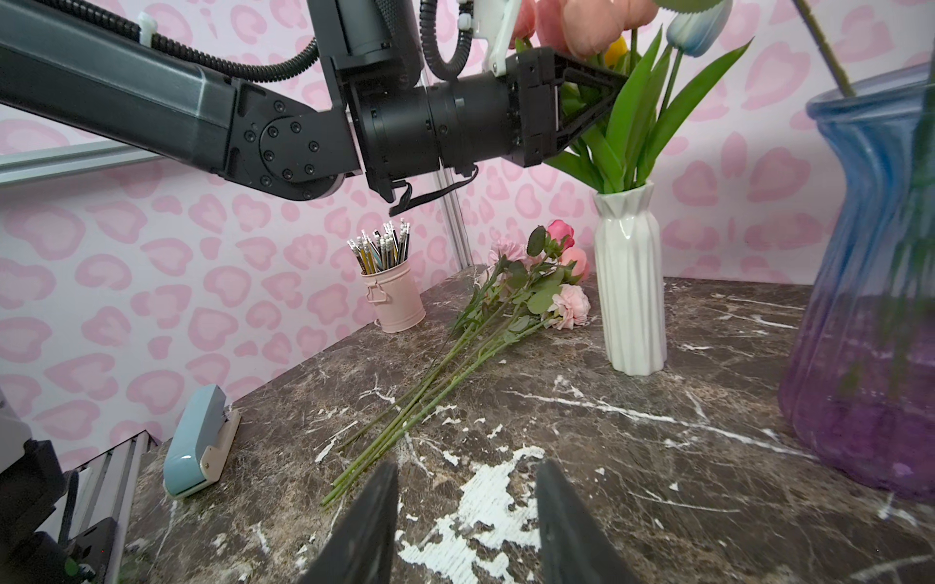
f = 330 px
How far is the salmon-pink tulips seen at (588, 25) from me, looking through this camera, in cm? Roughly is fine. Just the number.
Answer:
24
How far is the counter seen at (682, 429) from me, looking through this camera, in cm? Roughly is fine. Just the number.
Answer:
28
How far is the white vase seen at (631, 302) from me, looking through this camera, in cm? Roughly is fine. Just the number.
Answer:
32
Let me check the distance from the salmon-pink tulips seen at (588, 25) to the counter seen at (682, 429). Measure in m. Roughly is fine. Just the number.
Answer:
0.31
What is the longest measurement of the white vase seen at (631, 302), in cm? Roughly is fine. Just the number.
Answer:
18
